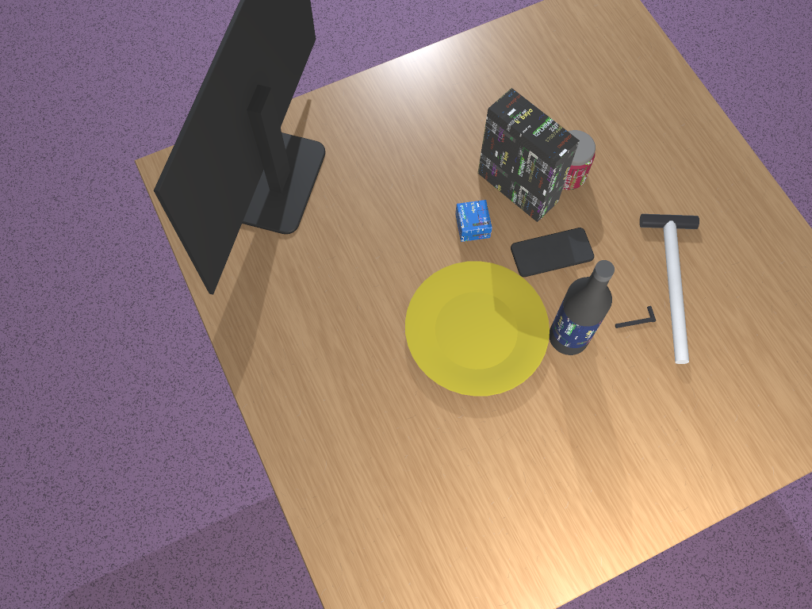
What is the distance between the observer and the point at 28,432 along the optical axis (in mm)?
2248

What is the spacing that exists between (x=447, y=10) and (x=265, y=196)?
4.669ft

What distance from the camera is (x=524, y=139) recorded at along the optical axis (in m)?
1.486

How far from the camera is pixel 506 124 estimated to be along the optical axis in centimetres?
149.7

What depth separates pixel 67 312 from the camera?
2381mm

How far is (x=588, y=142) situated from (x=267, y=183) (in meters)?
0.638

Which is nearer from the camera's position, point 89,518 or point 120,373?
point 89,518

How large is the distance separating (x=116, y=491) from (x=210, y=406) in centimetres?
32.1

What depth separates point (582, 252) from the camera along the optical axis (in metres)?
1.633

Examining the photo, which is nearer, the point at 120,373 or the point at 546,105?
the point at 546,105

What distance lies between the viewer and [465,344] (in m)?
1.564

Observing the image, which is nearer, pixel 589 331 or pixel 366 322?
pixel 589 331

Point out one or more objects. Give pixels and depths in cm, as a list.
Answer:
- bottle (582, 310): 138.2 cm
- monitor (243, 139): 145.9 cm

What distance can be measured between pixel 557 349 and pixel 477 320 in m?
0.156

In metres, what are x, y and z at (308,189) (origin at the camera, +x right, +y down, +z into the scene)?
(-0.195, -0.230, 1.682)

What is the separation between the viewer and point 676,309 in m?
1.571

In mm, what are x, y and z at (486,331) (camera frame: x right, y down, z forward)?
(151, 50, 1575)

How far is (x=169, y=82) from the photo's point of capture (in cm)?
268.3
